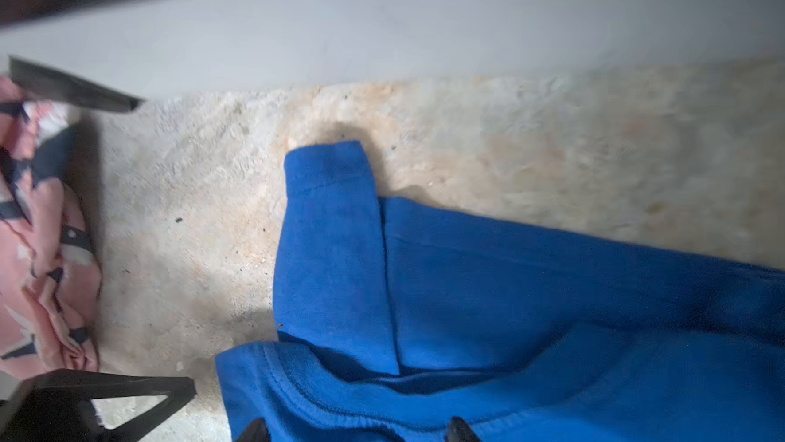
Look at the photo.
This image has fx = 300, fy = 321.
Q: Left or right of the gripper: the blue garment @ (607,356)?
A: right
